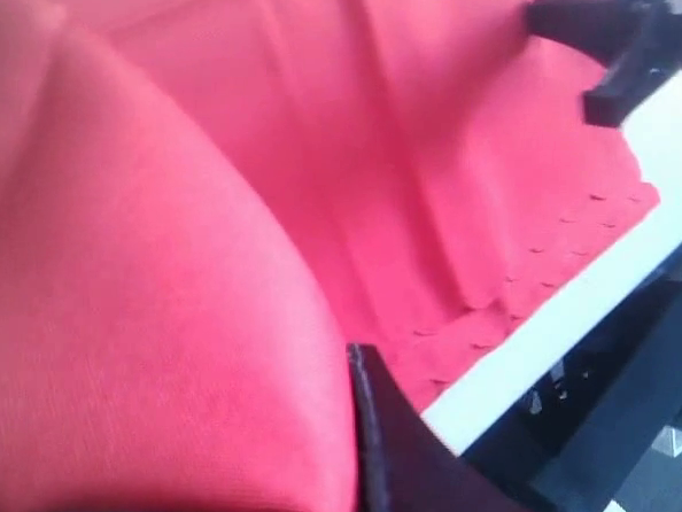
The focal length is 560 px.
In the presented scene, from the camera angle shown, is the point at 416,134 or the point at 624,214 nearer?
the point at 416,134

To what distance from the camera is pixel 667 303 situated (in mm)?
497

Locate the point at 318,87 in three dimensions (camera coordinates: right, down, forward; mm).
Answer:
(-12, -88, 293)

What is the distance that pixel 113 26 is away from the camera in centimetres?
24.0

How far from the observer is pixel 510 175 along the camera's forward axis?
14.80 inches

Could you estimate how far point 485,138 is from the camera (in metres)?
0.358

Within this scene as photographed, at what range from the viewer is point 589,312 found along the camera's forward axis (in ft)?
1.468

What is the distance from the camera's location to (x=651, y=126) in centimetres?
45.6

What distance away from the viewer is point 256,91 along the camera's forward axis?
0.276 meters

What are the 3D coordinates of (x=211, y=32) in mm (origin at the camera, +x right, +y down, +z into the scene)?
(-60, -104, 261)

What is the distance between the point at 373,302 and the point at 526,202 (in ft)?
0.450

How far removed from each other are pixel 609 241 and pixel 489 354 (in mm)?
133

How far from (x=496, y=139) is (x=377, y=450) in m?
0.317

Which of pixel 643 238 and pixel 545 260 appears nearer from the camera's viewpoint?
pixel 545 260

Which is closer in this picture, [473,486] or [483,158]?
[473,486]

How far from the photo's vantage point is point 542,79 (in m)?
0.376

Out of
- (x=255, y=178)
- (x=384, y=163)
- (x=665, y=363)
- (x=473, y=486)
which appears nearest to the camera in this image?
(x=473, y=486)

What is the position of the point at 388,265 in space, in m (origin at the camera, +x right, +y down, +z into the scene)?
(0.028, 0.006, 0.334)

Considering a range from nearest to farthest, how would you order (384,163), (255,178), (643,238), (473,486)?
(473,486) < (255,178) < (384,163) < (643,238)

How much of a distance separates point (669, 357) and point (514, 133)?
29.1 cm

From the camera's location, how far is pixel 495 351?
39.7 cm

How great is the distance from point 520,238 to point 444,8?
0.522 ft

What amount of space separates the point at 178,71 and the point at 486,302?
23.8 centimetres
